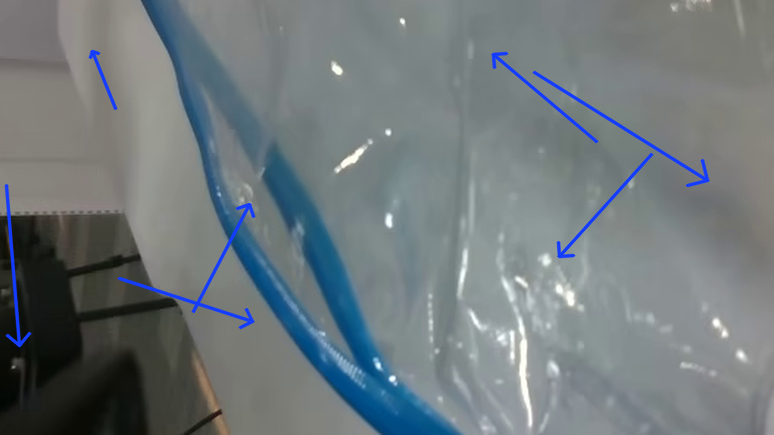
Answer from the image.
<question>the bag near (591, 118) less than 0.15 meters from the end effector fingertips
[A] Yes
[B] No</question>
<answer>A</answer>
